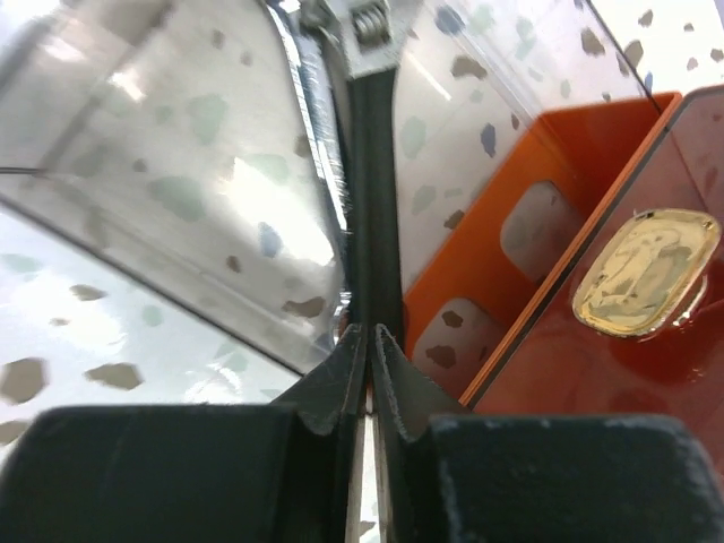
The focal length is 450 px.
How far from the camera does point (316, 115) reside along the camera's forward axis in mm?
182

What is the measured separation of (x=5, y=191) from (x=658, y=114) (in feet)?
0.774

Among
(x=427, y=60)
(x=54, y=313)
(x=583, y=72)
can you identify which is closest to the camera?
(x=54, y=313)

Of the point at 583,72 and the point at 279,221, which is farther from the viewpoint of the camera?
the point at 583,72

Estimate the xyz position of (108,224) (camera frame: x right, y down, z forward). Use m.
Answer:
(-0.098, -0.020, 0.165)

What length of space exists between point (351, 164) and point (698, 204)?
4.82 inches

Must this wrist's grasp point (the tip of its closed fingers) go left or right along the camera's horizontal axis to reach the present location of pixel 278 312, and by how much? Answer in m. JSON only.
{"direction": "left", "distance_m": 0.040}

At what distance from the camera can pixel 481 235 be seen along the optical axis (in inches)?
8.91

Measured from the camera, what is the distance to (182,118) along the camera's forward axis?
6.55 inches

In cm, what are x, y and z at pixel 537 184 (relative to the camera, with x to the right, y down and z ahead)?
(8.7, -4.9, 23.2)

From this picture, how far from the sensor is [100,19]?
0.492 ft

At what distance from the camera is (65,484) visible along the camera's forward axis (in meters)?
0.030

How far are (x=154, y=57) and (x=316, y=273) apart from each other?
103 mm

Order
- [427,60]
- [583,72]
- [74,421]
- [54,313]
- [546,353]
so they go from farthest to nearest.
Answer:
[583,72], [427,60], [54,313], [546,353], [74,421]

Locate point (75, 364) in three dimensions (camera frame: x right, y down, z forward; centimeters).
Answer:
(-11.5, 3.3, 17.1)

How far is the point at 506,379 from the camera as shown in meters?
0.145

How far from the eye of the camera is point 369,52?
0.562ft

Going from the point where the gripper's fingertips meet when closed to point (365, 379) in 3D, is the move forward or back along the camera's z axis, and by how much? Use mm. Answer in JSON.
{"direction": "back", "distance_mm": 54}

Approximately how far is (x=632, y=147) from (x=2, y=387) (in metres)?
0.267

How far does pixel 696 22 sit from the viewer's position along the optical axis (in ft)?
0.850

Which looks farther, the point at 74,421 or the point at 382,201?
the point at 382,201

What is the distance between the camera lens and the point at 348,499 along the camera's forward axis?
59mm

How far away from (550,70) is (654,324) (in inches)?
6.69

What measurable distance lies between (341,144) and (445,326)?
107 millimetres

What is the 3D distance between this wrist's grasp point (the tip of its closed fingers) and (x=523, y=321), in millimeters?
54

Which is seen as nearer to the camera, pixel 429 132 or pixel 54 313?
pixel 54 313

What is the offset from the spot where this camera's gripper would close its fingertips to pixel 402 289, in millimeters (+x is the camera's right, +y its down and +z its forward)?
(17, -13, 69)
